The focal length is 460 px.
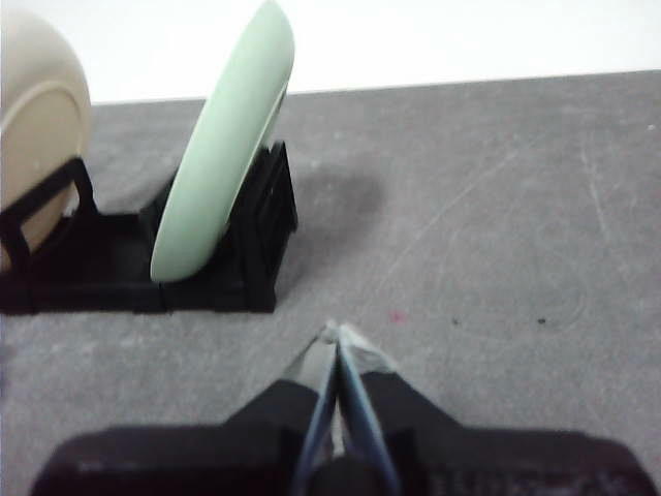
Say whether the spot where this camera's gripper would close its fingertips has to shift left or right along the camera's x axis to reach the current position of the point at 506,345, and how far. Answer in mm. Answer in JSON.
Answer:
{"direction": "right", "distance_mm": 100}

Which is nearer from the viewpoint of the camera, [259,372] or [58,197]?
[259,372]

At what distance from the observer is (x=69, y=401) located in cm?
27.3

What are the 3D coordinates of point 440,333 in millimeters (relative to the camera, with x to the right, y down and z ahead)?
(63, 54, 290)

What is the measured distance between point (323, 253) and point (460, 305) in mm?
118

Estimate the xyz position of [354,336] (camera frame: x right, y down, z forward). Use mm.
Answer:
(4, 24, 122)

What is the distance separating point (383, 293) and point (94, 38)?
67.8 centimetres

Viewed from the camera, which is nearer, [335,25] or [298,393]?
[298,393]

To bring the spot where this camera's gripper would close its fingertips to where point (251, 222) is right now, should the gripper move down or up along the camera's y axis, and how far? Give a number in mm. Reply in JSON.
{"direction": "up", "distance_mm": 41}

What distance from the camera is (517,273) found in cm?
33.0

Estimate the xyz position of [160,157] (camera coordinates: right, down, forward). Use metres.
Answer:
(-0.219, -0.110, 0.575)

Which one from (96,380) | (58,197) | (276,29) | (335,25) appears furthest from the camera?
(335,25)

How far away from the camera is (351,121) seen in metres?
0.620

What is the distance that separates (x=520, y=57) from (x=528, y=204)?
0.384m

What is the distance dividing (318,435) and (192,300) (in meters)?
0.251

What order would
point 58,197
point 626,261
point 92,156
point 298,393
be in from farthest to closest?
point 92,156
point 58,197
point 626,261
point 298,393

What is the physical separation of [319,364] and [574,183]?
40.0 cm

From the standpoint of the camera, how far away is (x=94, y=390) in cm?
27.8

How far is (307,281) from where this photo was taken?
0.346 meters

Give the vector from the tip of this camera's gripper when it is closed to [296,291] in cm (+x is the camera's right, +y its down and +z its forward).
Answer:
(-3.0, 0.7, 20.4)

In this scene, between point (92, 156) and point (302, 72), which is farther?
point (302, 72)

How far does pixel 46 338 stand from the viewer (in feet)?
1.052

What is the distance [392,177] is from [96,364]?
12.18 inches

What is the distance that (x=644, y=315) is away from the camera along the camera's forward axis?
286 mm

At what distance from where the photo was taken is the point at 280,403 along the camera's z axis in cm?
8.6

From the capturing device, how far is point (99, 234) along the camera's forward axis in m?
0.416

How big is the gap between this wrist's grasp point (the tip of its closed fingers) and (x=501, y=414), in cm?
14.7
